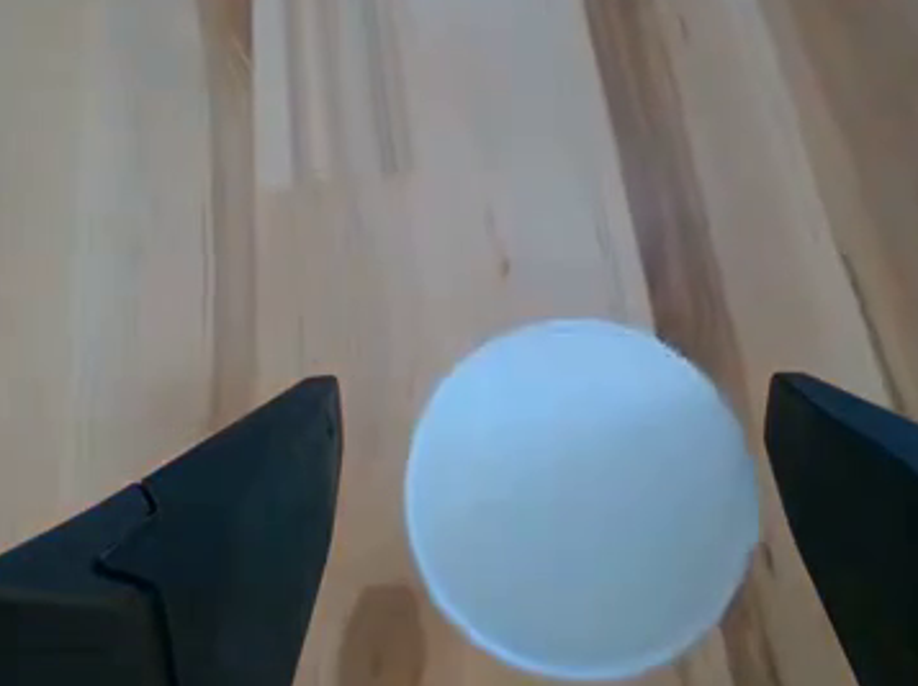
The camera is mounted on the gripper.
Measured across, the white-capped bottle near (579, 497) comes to 1.8 inches.
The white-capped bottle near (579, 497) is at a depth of 4.1 inches.
